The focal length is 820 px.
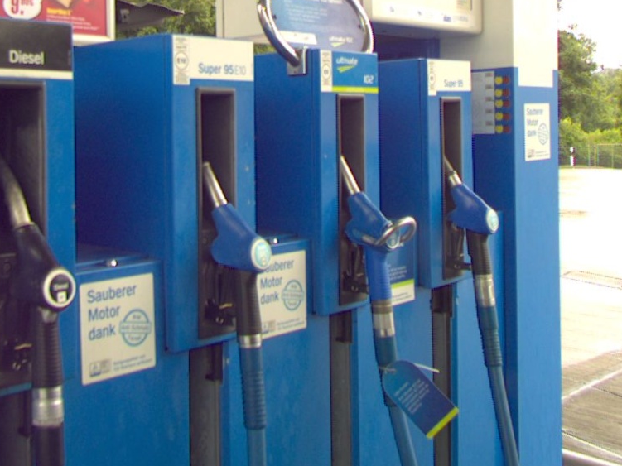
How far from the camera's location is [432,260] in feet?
34.2

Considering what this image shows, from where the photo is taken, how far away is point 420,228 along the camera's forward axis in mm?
13494

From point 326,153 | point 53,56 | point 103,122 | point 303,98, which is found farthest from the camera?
point 326,153

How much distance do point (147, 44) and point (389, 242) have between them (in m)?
10.5

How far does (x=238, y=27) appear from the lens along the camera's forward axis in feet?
5.46

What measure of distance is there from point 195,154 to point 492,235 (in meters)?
11.2

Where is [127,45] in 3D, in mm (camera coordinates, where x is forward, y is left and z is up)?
(1643, 378, 370)

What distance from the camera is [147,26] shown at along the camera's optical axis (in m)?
1.55

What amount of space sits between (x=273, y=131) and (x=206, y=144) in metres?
0.22

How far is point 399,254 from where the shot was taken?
35.6ft

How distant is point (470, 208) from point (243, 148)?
1579 centimetres

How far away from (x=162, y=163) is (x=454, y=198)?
19130mm

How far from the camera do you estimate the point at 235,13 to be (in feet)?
5.17

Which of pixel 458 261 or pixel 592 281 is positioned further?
pixel 458 261

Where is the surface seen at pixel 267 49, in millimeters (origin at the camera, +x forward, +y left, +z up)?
(1793, 97, 390)

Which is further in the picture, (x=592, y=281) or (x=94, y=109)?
(x=592, y=281)

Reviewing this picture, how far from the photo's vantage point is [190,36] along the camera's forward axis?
62.1 inches

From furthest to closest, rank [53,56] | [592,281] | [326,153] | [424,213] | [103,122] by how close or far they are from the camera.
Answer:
[424,213]
[592,281]
[326,153]
[103,122]
[53,56]

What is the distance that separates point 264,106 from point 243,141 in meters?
0.45

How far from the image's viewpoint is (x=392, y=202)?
18834 millimetres

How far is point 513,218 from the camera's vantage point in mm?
15280

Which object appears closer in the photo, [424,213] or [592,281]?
[592,281]

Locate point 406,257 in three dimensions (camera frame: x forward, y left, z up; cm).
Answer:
(1067, -114, -27)
